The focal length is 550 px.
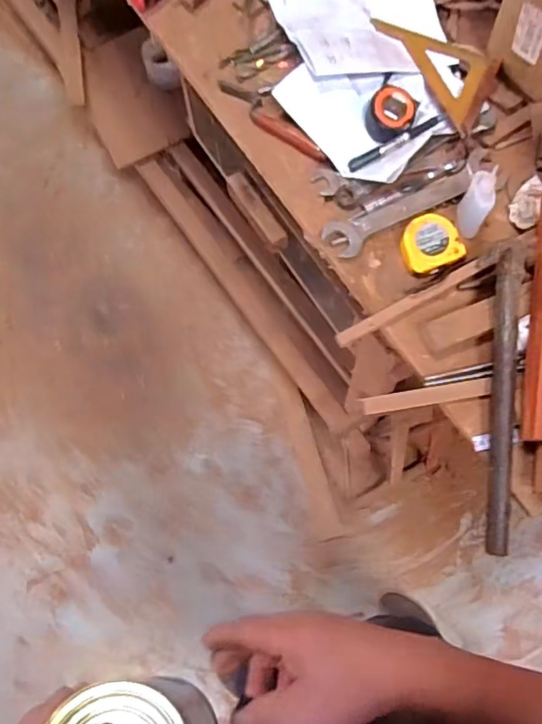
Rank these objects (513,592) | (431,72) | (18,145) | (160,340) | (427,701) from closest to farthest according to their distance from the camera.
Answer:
(427,701), (431,72), (513,592), (160,340), (18,145)

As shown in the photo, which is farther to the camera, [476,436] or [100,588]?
[100,588]

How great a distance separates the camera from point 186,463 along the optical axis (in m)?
1.346

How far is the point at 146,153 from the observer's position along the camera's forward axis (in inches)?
57.22

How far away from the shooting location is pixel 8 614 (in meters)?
1.200

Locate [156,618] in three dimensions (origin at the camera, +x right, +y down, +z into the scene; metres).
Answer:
(-0.266, 0.606, 1.219)

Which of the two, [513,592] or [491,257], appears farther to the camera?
[513,592]

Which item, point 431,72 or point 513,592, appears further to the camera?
point 513,592

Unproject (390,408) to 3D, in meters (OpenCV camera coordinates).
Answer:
(0.142, 0.060, 0.639)

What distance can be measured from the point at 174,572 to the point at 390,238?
941 mm

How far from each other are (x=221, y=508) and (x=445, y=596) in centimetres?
56.9

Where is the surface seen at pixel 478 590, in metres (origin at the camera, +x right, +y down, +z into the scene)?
(0.483, 0.536, 1.186)

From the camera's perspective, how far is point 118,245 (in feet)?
4.876

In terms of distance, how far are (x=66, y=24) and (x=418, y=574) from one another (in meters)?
1.594

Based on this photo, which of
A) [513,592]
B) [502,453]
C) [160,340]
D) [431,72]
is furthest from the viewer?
[160,340]

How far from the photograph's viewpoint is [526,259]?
2.157 feet

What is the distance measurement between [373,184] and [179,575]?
974mm

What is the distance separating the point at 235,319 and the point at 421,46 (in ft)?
2.416

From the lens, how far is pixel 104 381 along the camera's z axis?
139.1cm

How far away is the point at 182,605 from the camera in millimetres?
1228

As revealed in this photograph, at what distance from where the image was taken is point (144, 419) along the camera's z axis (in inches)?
54.20

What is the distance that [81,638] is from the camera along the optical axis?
3.892 ft

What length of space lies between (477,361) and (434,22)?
459 millimetres
